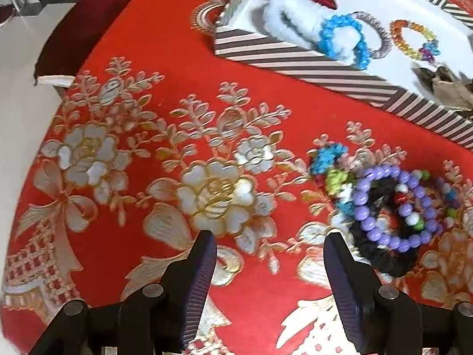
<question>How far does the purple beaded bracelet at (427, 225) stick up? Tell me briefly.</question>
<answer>Its top is 2.2 centimeters up.</answer>
